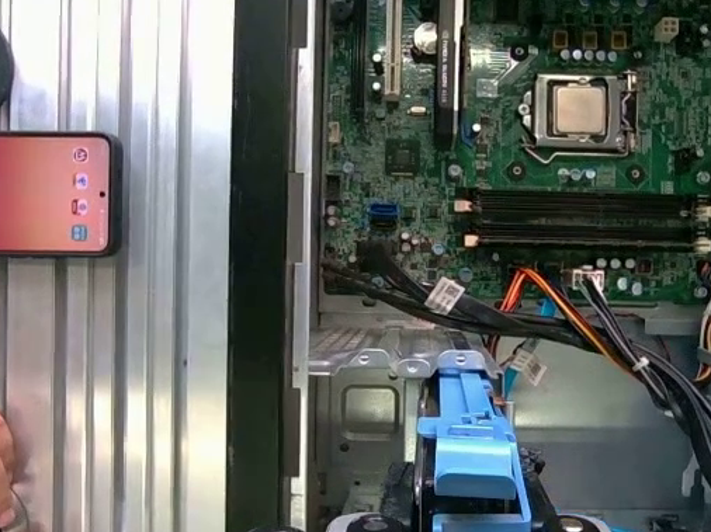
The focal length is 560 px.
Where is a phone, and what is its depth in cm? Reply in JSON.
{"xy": [47, 194], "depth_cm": 34.8}
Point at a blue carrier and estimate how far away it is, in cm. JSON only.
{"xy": [468, 449], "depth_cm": 12.2}
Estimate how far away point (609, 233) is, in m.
0.339
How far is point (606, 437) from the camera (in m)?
0.368
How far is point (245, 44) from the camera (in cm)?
18.8
